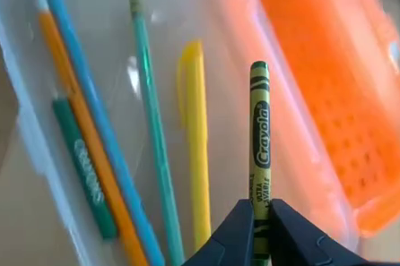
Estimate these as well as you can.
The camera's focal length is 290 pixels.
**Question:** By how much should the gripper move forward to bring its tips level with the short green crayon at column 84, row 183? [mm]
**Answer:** 36mm more.

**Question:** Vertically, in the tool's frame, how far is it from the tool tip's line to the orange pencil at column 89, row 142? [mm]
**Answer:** About 13mm up.

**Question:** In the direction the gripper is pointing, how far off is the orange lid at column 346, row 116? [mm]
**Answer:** That'd be 124mm.

